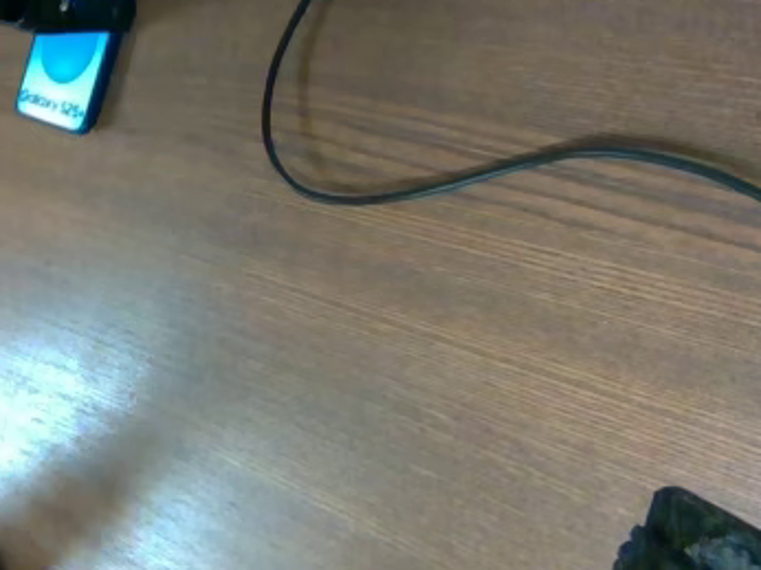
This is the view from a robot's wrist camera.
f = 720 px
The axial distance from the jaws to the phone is 405mm.
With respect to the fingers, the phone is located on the left.
